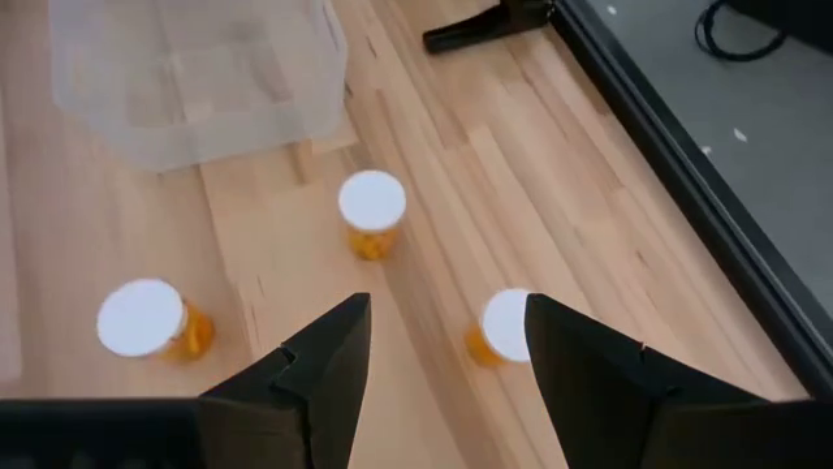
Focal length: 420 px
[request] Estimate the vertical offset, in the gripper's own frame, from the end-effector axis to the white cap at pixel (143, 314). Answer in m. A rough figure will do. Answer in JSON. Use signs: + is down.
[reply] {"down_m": 0.07}
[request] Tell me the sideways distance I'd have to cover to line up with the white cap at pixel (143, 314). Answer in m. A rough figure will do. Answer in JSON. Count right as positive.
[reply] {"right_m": -0.16}
